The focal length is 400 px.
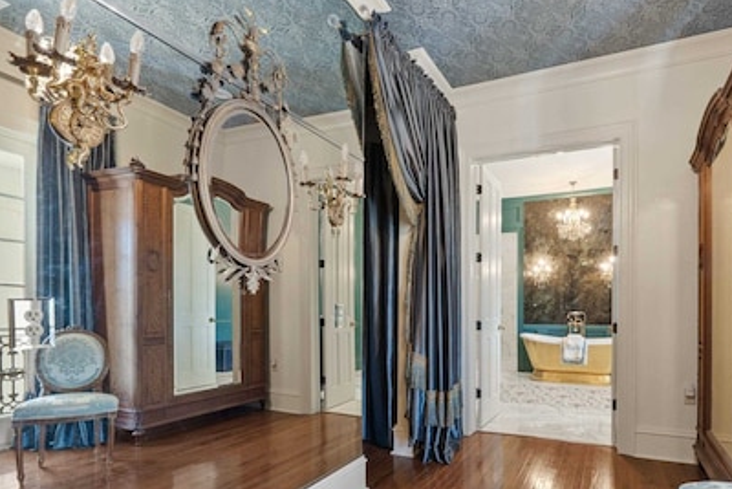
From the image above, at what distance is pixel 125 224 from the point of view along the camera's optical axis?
1.66 metres

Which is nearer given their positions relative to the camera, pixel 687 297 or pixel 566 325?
pixel 687 297

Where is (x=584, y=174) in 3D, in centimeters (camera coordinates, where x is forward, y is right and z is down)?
(570, 338, -105)

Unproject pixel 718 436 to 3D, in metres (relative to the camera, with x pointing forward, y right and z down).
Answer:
(1.82, 2.05, 1.11)

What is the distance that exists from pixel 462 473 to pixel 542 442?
0.93m

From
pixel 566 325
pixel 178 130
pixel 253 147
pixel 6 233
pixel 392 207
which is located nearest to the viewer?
pixel 6 233

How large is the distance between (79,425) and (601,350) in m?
5.72

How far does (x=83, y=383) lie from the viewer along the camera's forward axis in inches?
60.1

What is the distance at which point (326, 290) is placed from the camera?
270 cm

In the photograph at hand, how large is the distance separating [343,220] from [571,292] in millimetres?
5174

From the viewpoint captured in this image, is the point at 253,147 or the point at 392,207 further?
the point at 392,207

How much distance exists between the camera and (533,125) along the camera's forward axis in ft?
10.7

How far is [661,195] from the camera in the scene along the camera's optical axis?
2.64m

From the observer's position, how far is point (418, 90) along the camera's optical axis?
296cm

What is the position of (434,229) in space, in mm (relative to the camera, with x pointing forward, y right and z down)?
(2925, 547, -87)

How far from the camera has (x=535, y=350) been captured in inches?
226

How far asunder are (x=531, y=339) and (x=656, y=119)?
13.1ft

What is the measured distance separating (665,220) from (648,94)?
3.16 ft

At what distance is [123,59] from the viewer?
5.41 ft

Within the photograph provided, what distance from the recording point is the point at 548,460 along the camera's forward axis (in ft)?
8.25

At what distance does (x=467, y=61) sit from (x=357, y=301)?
6.60ft

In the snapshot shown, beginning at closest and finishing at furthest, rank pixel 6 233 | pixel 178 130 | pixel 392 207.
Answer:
1. pixel 6 233
2. pixel 178 130
3. pixel 392 207

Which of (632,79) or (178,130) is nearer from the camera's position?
(178,130)
